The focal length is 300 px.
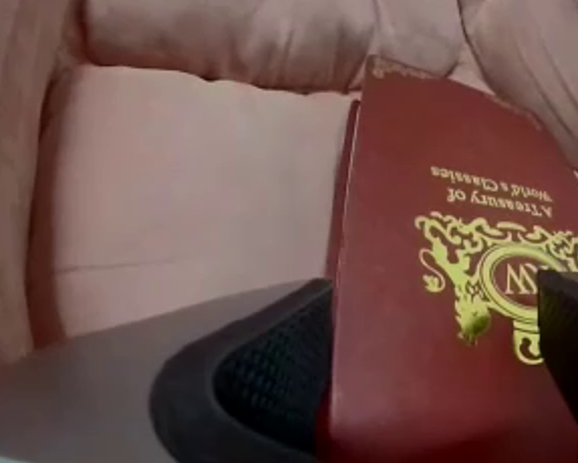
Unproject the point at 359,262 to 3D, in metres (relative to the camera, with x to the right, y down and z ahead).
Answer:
(0.022, 0.011, 0.103)

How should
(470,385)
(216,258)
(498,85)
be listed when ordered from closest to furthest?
1. (470,385)
2. (216,258)
3. (498,85)

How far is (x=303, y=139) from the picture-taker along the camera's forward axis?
188 millimetres

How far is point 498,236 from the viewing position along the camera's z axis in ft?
0.326

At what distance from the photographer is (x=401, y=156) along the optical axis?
0.113 m

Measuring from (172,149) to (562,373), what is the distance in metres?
0.176

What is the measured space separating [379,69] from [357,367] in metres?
0.130

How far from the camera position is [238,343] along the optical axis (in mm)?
68

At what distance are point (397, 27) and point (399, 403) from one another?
284mm

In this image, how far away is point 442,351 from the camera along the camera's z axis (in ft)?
0.284

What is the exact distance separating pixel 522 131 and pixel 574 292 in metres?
0.103

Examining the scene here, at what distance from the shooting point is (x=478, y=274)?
0.317ft

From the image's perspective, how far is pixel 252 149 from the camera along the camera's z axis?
17.0cm

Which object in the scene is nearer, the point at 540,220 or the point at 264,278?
the point at 540,220

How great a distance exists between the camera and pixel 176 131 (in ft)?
0.518

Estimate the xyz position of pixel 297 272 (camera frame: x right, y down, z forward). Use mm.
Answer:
(3, 18, 145)

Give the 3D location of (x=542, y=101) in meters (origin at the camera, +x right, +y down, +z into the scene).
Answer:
(0.226, -0.109, 0.193)

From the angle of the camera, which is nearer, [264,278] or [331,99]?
[264,278]

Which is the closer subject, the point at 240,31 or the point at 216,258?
the point at 216,258

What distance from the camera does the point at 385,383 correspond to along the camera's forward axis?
0.275 ft

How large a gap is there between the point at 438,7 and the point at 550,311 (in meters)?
0.305

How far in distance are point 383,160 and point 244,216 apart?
70 millimetres

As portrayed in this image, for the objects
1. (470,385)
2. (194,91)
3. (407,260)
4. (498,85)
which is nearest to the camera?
(470,385)
